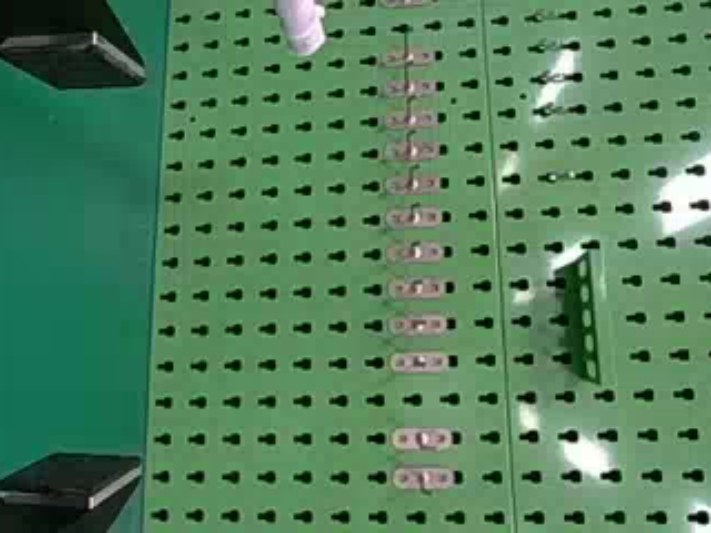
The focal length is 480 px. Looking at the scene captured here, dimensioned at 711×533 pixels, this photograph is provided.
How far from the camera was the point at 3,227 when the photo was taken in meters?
0.48

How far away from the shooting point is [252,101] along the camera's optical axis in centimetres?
74.5

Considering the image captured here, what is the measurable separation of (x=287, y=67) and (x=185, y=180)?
234 millimetres

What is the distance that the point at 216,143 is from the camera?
0.74 meters

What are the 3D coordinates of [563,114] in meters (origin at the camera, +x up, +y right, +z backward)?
(0.218, 0.298, -0.672)

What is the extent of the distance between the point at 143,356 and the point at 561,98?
70.1cm

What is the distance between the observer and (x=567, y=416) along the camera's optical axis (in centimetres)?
60.7

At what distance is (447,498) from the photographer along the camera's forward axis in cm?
61.3

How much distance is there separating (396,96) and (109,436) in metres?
0.60

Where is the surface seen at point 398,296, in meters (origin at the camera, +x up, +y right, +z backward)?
(-0.042, 0.061, -0.662)

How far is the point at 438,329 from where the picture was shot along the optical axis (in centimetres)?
64.6

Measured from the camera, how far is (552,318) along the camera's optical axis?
0.66m

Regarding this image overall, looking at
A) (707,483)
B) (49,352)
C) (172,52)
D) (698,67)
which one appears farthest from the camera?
(172,52)

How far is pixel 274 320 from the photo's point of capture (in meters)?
0.68

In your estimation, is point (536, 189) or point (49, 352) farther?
point (536, 189)

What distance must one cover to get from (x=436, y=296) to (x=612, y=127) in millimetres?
346

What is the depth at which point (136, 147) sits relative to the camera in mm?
696

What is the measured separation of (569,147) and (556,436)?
395 mm

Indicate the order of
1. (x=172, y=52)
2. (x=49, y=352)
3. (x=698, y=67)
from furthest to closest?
(x=172, y=52)
(x=698, y=67)
(x=49, y=352)

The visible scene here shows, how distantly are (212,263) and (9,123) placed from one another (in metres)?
0.29

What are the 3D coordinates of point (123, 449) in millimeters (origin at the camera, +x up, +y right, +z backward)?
(-241, -304, -640)

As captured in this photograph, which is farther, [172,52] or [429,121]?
[172,52]

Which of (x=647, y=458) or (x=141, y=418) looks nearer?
(x=647, y=458)
